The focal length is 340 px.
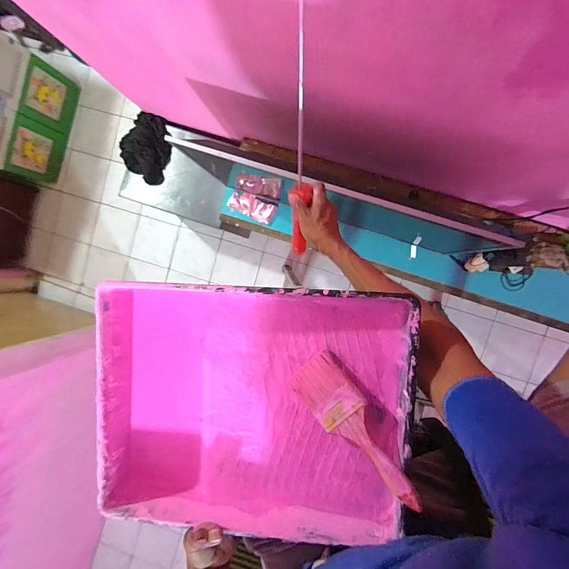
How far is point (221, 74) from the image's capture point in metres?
1.043

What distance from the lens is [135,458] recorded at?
1.483 ft

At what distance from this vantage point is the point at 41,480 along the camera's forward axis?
1.603 meters

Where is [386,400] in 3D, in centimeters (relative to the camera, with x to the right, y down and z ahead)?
(11.5, 13.1, 38.3)

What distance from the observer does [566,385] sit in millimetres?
445

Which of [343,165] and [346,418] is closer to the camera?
[346,418]

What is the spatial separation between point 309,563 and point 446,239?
1299mm

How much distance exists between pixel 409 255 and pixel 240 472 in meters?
1.315

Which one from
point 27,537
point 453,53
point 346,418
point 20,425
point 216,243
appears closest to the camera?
point 346,418

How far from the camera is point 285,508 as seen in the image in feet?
1.335

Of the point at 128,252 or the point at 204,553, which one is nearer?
the point at 204,553

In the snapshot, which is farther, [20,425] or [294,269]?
[294,269]

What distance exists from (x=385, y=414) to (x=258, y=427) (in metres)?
0.153

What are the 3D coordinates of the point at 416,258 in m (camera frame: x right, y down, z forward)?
(0.596, -0.118, 1.519)

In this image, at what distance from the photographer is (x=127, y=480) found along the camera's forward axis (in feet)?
1.456

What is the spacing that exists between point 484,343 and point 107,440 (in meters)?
2.266

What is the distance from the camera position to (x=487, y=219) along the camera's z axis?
1.476m

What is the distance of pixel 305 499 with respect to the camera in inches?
15.99

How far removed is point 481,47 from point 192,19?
0.654 metres

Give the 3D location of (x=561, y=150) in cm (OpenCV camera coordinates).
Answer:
(72.6, -35.0, 88.5)

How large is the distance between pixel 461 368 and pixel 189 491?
0.365 metres

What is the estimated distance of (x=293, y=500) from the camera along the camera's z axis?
0.408 meters

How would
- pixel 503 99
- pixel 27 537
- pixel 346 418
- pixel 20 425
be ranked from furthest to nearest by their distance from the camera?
pixel 27 537 > pixel 20 425 > pixel 503 99 > pixel 346 418
